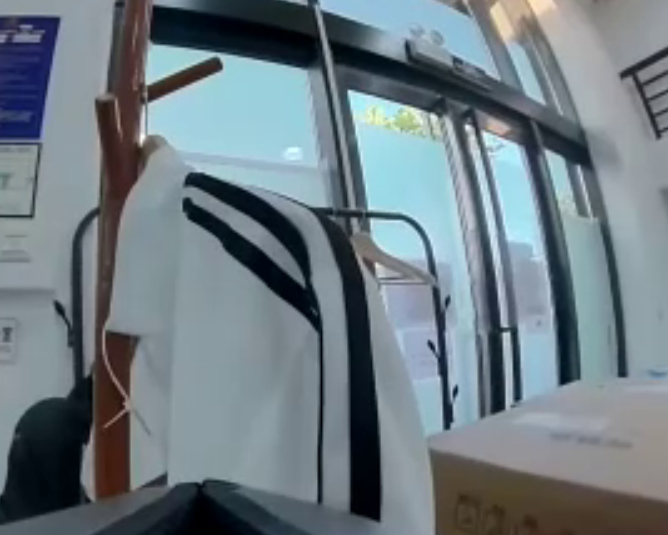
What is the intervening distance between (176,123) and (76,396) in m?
1.13

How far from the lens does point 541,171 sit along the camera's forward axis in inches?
104.28

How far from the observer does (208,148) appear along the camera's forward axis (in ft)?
4.65

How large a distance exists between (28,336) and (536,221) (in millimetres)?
2808

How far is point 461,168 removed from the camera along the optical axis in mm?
2109

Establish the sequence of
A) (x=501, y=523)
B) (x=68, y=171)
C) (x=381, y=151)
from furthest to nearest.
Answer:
(x=381, y=151), (x=68, y=171), (x=501, y=523)

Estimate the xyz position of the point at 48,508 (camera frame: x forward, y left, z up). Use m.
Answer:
(0.490, 0.504, -0.467)

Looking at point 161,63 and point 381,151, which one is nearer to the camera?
point 161,63

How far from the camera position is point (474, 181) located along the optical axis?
213.7cm

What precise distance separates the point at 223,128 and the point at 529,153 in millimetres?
2209

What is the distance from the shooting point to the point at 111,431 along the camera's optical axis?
259mm

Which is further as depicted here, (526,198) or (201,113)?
(526,198)

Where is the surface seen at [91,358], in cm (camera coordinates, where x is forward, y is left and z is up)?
(71.0, 53.2, -20.7)

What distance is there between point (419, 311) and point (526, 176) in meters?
1.50

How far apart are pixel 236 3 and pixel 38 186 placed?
4.300 ft

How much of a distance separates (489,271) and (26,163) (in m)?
2.04

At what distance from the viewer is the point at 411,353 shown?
168.0 centimetres

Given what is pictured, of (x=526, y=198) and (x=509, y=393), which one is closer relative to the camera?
(x=509, y=393)

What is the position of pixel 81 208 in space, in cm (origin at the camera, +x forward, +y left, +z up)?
(77.4, 60.0, 15.6)

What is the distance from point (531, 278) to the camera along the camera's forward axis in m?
2.35

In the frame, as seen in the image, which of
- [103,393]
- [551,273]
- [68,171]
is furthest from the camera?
[551,273]

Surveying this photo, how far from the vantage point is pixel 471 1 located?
10.143ft

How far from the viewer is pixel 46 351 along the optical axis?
677mm
